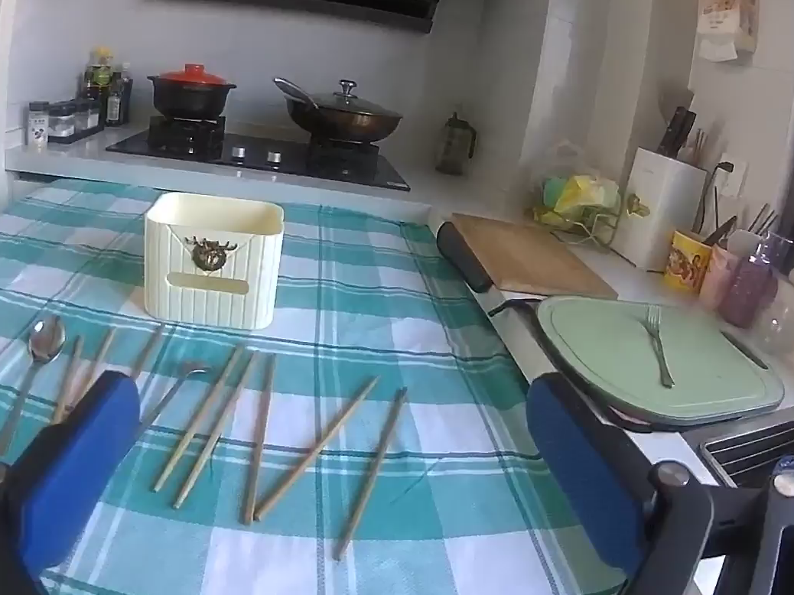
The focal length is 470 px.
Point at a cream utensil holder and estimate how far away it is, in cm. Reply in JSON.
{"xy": [213, 251], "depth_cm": 51.5}
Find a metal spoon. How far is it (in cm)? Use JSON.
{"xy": [47, 338], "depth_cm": 42.8}
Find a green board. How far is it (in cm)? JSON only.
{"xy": [603, 341], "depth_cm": 49.5}
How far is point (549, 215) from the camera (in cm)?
99.6
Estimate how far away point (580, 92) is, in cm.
103.7
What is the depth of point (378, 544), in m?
0.297
